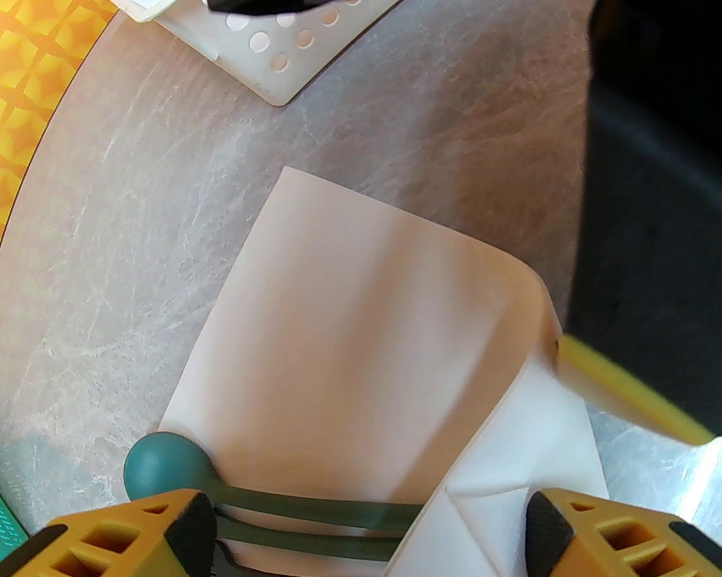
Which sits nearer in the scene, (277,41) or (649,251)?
(649,251)

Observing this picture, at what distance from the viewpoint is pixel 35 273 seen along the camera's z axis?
0.277 m

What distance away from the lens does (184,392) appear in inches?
6.62

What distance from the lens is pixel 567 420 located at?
4.01 inches

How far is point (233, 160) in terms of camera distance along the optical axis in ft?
0.617

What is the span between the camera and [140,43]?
0.294m

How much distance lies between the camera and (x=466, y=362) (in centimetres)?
12.3

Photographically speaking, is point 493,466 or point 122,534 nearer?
point 122,534

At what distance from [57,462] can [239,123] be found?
0.239 m

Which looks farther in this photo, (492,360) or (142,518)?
(492,360)

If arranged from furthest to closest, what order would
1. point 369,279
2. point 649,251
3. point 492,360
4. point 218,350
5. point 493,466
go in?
point 218,350
point 369,279
point 492,360
point 493,466
point 649,251

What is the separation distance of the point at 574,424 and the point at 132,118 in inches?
12.03

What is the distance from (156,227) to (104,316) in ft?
0.197

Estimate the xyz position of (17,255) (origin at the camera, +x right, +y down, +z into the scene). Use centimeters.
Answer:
(-33.3, -3.4, 31.4)

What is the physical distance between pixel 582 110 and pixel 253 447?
167 millimetres

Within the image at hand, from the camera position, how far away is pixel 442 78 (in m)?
0.150

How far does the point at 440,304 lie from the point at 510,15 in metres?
0.125

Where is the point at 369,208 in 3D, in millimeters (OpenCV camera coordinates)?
(3, -28, 150)

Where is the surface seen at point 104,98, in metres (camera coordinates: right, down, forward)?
(-0.220, -0.164, 0.294)

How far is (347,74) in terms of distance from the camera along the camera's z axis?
17.2 centimetres

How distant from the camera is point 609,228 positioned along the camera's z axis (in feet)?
0.147

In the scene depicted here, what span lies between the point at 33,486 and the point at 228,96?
1.012 ft

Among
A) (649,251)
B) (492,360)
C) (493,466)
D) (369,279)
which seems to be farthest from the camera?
(369,279)
